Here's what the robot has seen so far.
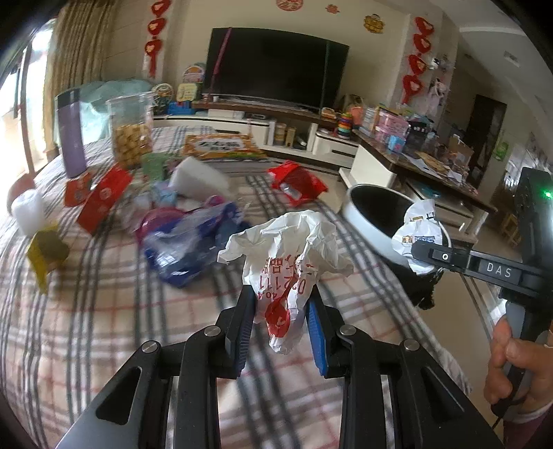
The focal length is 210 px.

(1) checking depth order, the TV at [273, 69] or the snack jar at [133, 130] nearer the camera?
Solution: the snack jar
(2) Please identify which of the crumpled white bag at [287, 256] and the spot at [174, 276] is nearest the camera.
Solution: the crumpled white bag at [287, 256]
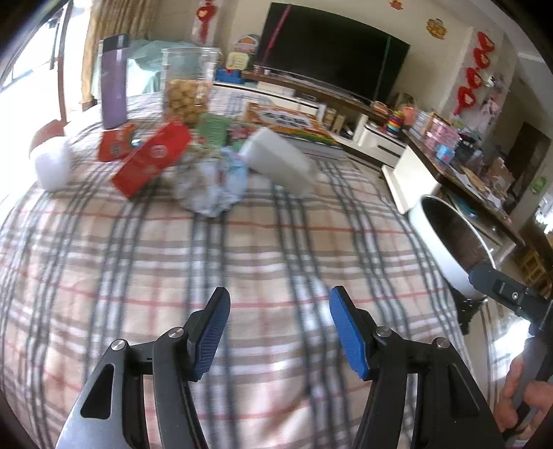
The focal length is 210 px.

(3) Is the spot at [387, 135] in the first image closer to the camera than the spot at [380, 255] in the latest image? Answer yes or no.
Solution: no
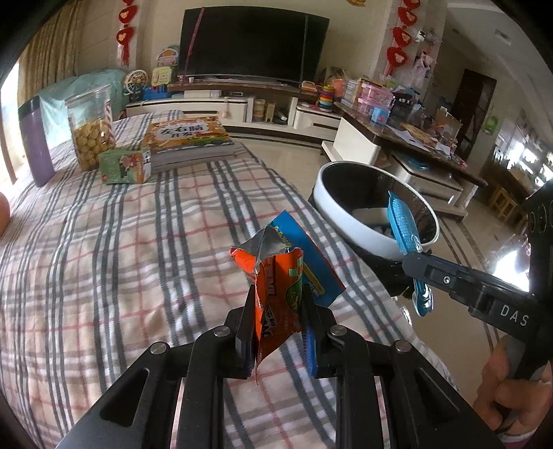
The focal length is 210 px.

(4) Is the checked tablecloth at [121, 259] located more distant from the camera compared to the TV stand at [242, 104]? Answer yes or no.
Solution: no
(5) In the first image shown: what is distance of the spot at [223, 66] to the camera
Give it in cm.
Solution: roughly 134.3 cm
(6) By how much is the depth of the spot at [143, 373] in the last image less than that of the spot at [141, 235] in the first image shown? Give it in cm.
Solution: 12.6 cm
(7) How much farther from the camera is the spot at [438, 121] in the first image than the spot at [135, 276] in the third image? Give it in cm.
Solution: 142.0 cm
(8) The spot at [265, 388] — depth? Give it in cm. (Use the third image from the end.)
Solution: roughly 12.4 cm
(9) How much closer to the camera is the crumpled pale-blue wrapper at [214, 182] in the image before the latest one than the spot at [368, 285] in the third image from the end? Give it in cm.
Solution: 4.4 cm
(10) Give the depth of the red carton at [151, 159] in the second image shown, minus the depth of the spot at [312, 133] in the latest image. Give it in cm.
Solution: -146.3 cm
